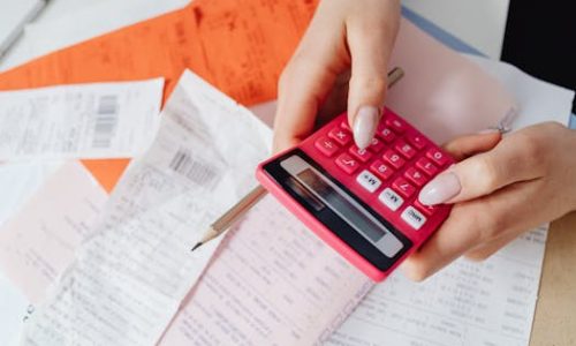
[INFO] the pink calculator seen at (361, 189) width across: 3.0 in
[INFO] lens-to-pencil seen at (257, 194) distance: 18.2 in
